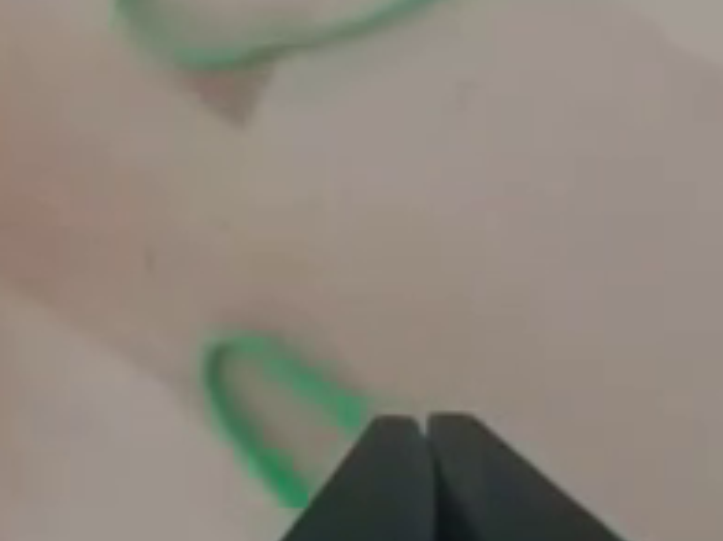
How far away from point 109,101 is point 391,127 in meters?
0.050

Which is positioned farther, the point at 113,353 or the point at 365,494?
the point at 113,353

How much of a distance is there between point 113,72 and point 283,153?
34mm

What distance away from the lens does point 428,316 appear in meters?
0.205

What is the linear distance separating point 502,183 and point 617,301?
2.7 centimetres

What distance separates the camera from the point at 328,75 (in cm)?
20.4

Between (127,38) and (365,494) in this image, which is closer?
(365,494)

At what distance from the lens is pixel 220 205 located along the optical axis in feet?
0.686

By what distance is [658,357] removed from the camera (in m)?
0.200

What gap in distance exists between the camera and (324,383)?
8.23 inches

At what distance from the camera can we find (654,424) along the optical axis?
201 millimetres

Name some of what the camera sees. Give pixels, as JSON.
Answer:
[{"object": "green band", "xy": [279, 405]}]

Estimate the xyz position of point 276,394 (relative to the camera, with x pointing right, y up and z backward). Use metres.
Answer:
(-0.015, -0.022, -0.210)

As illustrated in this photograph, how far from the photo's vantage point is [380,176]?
0.204 meters

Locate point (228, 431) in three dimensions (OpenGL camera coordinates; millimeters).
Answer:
(-24, -29, -213)

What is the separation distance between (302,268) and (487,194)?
3.4 cm

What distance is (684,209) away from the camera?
0.198 meters
